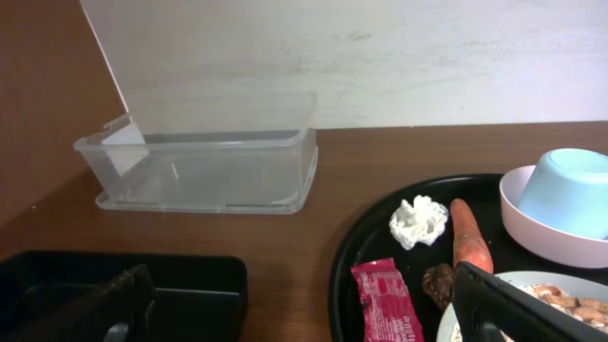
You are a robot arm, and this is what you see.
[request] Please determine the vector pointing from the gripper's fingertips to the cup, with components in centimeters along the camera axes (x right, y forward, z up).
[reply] 23.0, 17.6, 0.8
